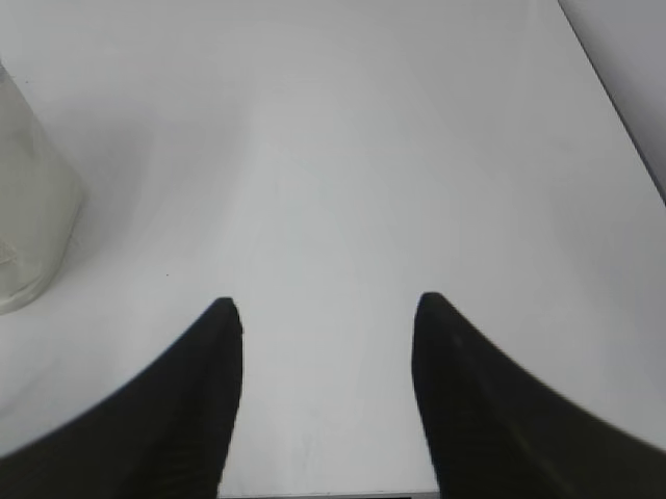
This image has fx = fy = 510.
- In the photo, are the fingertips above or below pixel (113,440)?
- In the photo, the fingertips are above pixel (113,440).
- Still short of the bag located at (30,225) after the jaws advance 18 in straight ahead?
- No.
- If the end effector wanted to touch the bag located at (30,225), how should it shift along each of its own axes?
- In the gripper frame, the offset from the fingertips to the bag located at (30,225) is 20.4 cm left, 7.1 cm down and 23.4 cm forward.
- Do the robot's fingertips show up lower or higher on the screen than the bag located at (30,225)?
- In the camera image, the robot's fingertips appear lower than the bag located at (30,225).
